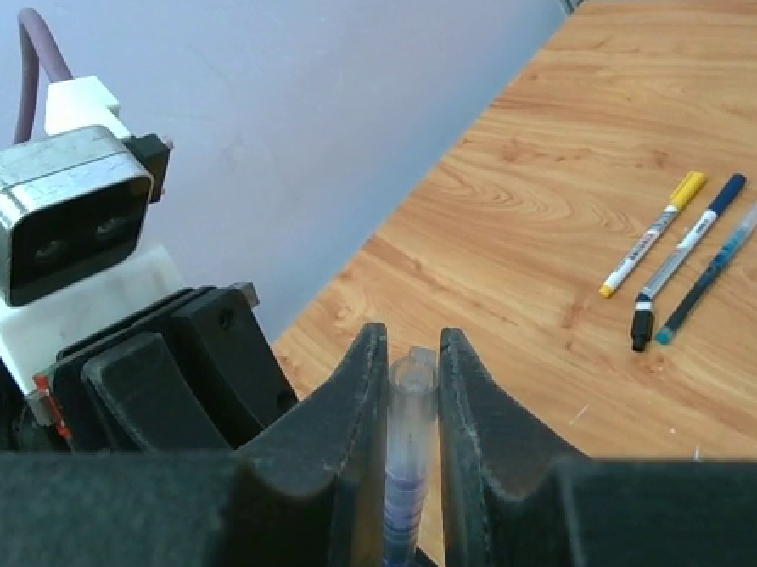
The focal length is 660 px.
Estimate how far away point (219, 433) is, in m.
0.191
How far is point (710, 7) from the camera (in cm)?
73.8
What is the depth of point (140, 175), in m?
0.183
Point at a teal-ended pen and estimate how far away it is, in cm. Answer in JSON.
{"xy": [737, 240], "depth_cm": 51.3}
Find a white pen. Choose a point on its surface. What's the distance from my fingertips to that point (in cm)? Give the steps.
Where the fingertips would meet: pixel (392, 340), depth ≈ 14.9 cm
White pen: pixel (688, 189), depth ≈ 56.9 cm
Forward = object depth − fingertip depth = 56.9 − 14.9 = 42.0 cm
Right of the fingertips ≈ 23.7 cm
Down from the fingertips ≈ -7.5 cm
Straight-line distance = √(forward² + right² + down²) = √(42.0² + 23.7² + (-7.5)²) = 48.8 cm
